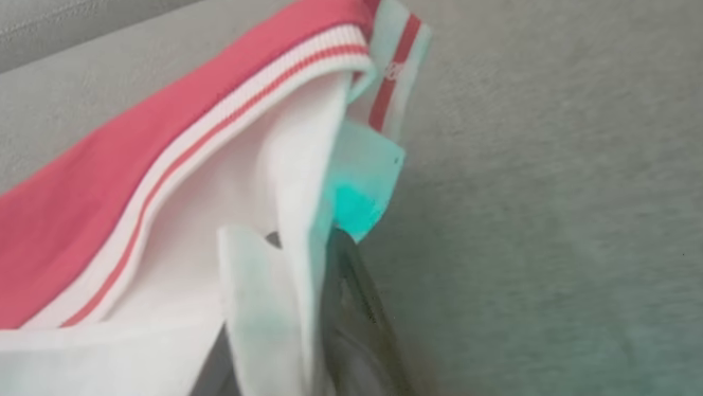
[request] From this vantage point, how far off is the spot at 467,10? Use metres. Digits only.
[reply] 0.217
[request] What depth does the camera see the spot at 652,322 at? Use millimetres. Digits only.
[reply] 124
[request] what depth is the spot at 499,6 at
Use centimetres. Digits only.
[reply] 21.3
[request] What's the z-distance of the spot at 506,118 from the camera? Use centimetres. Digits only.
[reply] 17.1
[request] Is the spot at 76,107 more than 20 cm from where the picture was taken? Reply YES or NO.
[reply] YES.
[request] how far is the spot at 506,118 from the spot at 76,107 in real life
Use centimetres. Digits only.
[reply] 19.7
